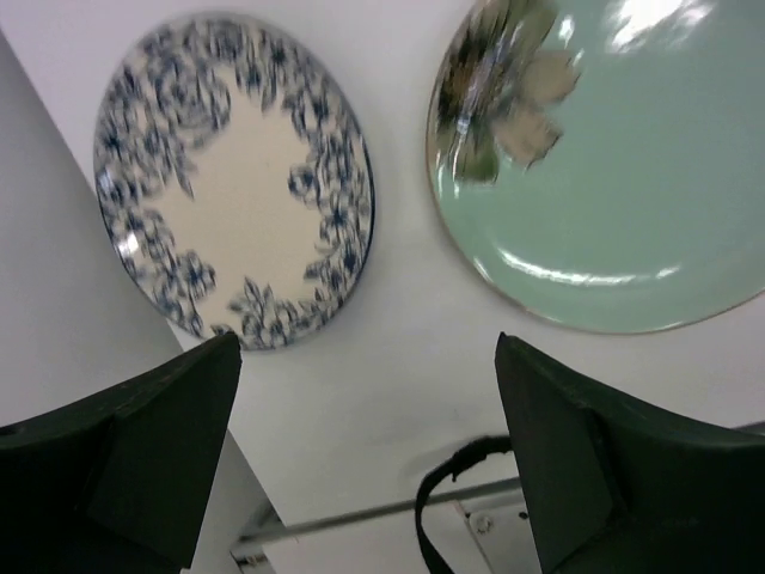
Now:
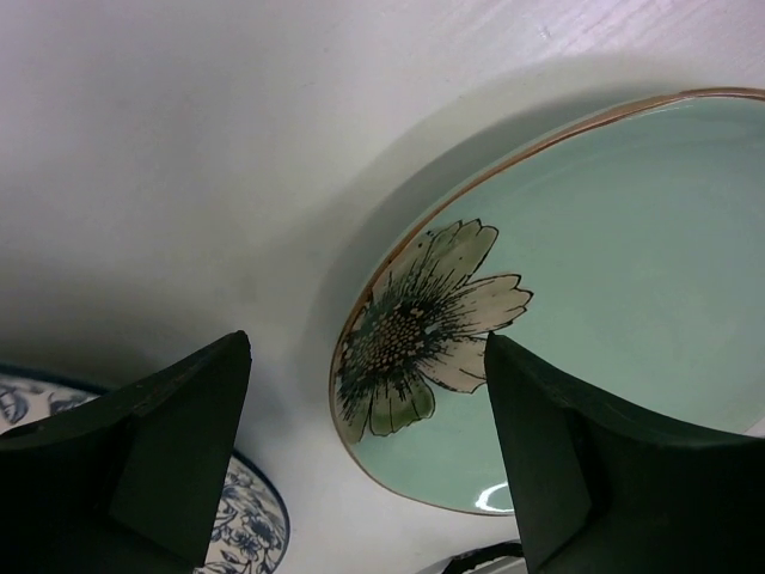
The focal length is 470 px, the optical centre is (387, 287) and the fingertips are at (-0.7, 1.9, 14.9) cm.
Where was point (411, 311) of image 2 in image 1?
[495, 65]
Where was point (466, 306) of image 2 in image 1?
[532, 74]
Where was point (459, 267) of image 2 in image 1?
[530, 35]
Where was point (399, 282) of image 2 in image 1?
[489, 29]
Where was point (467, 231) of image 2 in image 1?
[538, 1]
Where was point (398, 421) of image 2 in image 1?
[469, 172]
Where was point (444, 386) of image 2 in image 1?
[507, 152]
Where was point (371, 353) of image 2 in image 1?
[462, 87]
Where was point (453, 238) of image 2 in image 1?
[527, 3]
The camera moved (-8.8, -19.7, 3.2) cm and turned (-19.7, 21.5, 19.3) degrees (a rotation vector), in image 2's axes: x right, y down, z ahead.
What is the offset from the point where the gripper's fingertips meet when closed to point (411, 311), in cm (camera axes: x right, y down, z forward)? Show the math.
Match in image 1: (495, 65)
Lens distortion: small
With the camera's turn undone = (495, 65) rotated by (19.7, -21.5, -19.3) degrees = (185, -187)
Shift in y = -187 - 311 = -498 px
Pixels from centre = -187 - 287 = -474 px
Depth = (focal length × move down - pixels from centre × move ahead) / shift = (470 × (-19.7) - (-474) × 3.2) / (-498) = (-9259 - (-1516.8)) / (-498) = -7742.2 / (-498) = 15.5 cm
Right of the camera = (x - centre x) × depth / focal length = (411 - 387) × 15.5 / 470 = 0.8 cm
Down from the camera = (y - centre y) × depth / focal length = (311 - 287) × 15.5 / 470 = 0.8 cm
Offset = (right, down, depth) - fingertips = (0.8, 0.8, 15.5) - (-0.7, 1.9, 14.9) = (1.5, -1.1, 0.6) cm
Would closing now pinch that exact spot? maybe
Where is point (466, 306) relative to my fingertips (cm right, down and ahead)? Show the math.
Match in image 1: (532, 74)
Lens distortion: small
With the camera's turn undone = (532, 74) rotated by (19.7, -21.5, -19.3) degrees = (237, -176)
Shift in y = -176 - 306 = -482 px
Pixels from centre = -176 - 287 = -463 px
Depth = (focal length × move down - pixels from centre × move ahead) / shift = (470 × (-19.7) - (-463) × 3.2) / (-482) = (-9259 - (-1481.6)) / (-482) = -7777.4 / (-482) = 16.1 cm
Right of the camera = (x - centre x) × depth / focal length = (466 - 387) × 16.1 / 470 = 2.7 cm
Down from the camera = (y - centre y) × depth / focal length = (306 - 287) × 16.1 / 470 = 0.7 cm
Offset = (right, down, depth) - fingertips = (2.7, 0.7, 16.1) - (-0.7, 1.9, 14.9) = (3.4, -1.2, 1.2) cm
Would closing now pinch that exact spot? no
